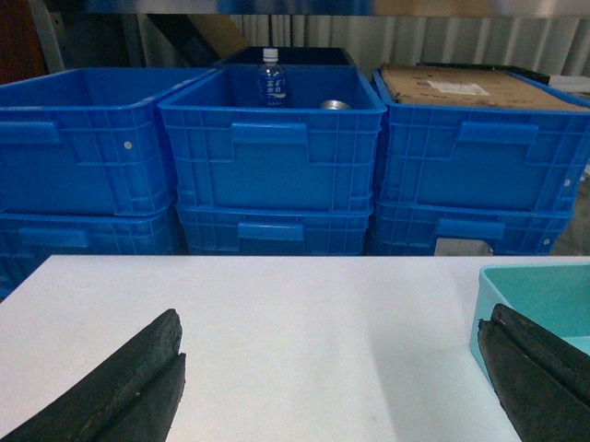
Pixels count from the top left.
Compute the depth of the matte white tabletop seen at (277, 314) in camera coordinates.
46.4 centimeters
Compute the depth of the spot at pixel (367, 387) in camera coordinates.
37.3 centimeters
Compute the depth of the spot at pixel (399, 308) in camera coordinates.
47.3 centimeters
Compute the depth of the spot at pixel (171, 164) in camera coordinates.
57.6 centimeters
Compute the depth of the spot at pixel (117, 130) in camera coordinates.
48.5 centimeters
